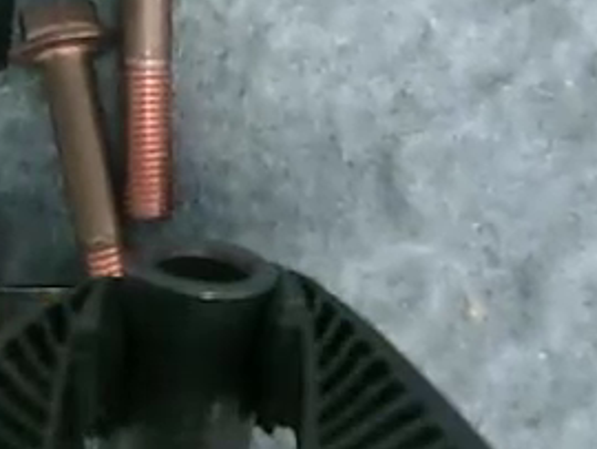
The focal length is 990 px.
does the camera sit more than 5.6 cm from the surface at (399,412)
yes
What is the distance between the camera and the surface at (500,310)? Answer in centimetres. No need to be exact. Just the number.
17
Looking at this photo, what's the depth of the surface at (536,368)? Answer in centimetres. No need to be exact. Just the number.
16
